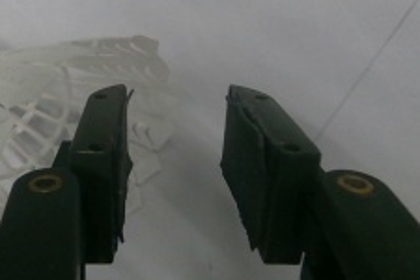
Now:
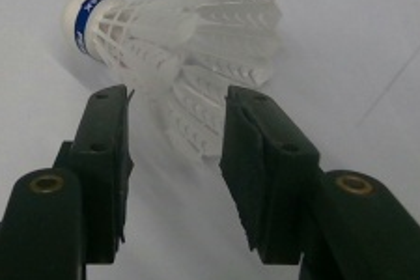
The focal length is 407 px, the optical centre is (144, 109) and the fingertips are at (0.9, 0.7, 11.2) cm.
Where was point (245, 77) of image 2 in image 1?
[140, 136]
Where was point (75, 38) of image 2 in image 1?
out of view
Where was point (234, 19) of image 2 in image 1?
[115, 72]
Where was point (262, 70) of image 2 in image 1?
[159, 128]
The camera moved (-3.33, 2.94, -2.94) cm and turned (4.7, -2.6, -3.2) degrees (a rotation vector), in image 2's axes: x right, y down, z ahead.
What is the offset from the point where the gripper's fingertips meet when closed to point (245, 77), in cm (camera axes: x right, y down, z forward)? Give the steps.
Match in image 1: (140, 136)
Lens distortion: small
Corrected for the turn = (140, 136) rotated by (-4.7, 2.6, 3.2) degrees = (156, 170)
Disparity in y = 170 - 77 = 93 px
Pixels from centre = 170 - 109 = 61 px
Depth = (focal length * move down - pixels from centre * move ahead) / disparity = (407 * 2.94 - 61 * (-2.94)) / 93 = (1196.58 - (-179.34)) / 93 = 1375.92 / 93 = 14.8 cm
Right of the camera = (x - centre x) * depth / focal length = (245 - 144) * 14.8 / 407 = 3.7 cm
Down from the camera = (y - centre y) * depth / focal length = (77 - 109) * 14.8 / 407 = -1.2 cm
From the fingertips = (right, down, depth) - fingertips = (3.7, -1.2, 14.8) - (0.9, 0.7, 11.2) = (2.8, -1.9, 3.6) cm
Between the fingers? no
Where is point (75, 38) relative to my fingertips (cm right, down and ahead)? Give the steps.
Match in image 1: out of view, so can't triangulate
Depth: about 16.0 cm
Right of the camera = (x - centre x) * depth / focal length = (75 - 144) * 16.0 / 407 = -2.7 cm
Down from the camera = (y - centre y) * depth / focal length = (38 - 109) * 16.0 / 407 = -2.8 cm
From the fingertips = (right, down, depth) - fingertips = (-2.7, -2.8, 16.0) - (0.9, 0.7, 11.2) = (-3.6, -3.5, 4.8) cm
Between the fingers? no
